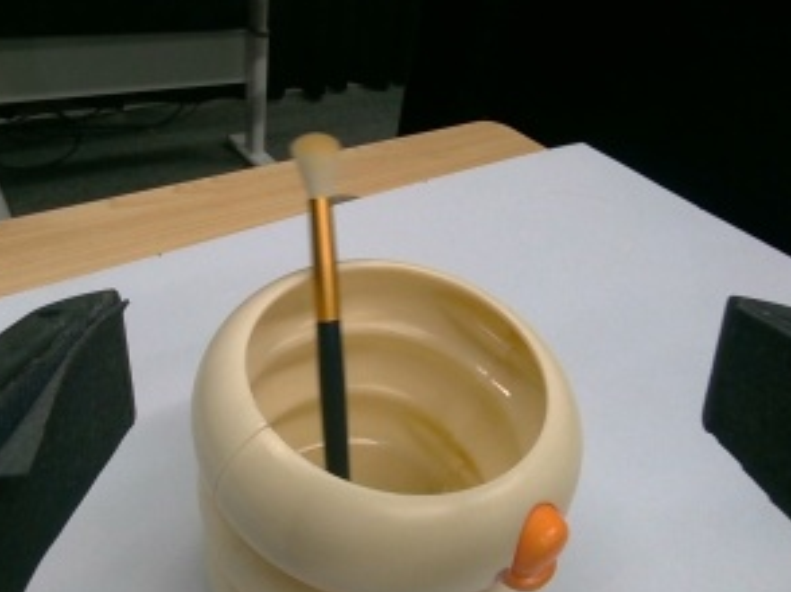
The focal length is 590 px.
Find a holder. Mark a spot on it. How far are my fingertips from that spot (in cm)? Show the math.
Where the fingertips would meet: at (408, 324), depth ≈ 11.4 cm
Holder: at (394, 515), depth ≈ 12.0 cm
Ahead = object depth − fingertip depth = 12.0 − 11.4 = 0.6 cm
Right of the fingertips ≈ -0.2 cm
Down from the fingertips ≈ 4.0 cm
Distance = √(ahead² + right² + down²) = √(0.6² + (-0.2)² + 4.0²) = 4.0 cm
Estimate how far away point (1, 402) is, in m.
0.060
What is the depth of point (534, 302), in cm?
33.9
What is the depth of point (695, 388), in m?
0.302
